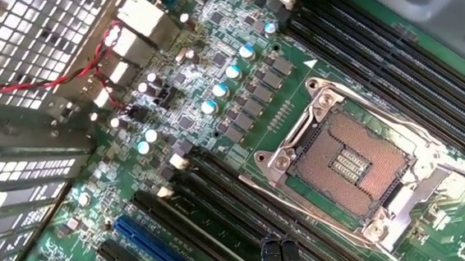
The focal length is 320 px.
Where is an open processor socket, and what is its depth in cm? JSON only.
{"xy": [351, 163], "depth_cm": 19.8}
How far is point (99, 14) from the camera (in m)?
0.18
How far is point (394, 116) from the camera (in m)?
0.20
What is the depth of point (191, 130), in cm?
21.0
